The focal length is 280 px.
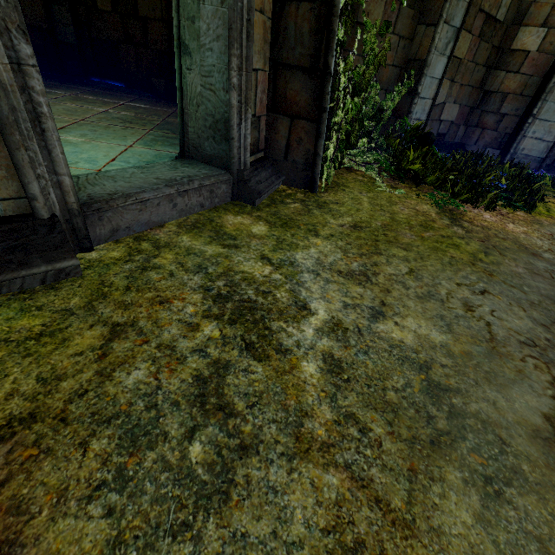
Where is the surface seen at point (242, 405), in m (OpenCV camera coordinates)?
(-0.17, 0.62, 1.34)

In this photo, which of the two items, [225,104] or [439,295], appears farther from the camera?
[225,104]

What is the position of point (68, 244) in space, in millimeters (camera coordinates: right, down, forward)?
(-1397, -224, 1858)

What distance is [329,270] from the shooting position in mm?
2449

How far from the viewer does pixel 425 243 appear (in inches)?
117

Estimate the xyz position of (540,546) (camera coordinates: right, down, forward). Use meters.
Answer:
(0.98, 1.00, 1.04)

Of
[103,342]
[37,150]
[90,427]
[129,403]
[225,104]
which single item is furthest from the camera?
[225,104]

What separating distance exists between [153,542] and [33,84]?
2.23 meters

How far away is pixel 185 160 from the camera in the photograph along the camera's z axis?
321 centimetres

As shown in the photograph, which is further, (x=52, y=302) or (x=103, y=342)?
(x=52, y=302)

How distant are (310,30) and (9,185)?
3.13m

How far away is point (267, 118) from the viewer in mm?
3539

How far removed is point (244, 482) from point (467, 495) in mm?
920

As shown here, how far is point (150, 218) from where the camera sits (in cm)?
251

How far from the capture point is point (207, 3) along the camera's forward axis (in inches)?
94.7

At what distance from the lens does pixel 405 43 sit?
18.0 feet

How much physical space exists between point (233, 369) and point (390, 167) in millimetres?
4176

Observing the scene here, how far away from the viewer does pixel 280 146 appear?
3.68 m

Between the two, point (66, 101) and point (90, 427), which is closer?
point (90, 427)

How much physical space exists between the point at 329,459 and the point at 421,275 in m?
1.85

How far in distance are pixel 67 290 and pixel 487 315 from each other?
2.98 meters

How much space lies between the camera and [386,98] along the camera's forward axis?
233 inches

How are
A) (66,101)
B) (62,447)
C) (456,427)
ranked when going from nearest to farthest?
(62,447) < (456,427) < (66,101)
